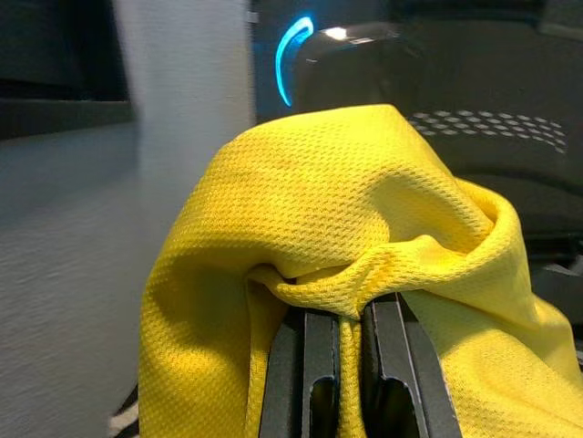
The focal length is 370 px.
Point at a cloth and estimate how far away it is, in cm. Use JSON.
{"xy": [326, 210], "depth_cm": 7.9}
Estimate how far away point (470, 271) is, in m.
0.089
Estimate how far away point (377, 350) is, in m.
0.071
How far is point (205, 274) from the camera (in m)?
0.090
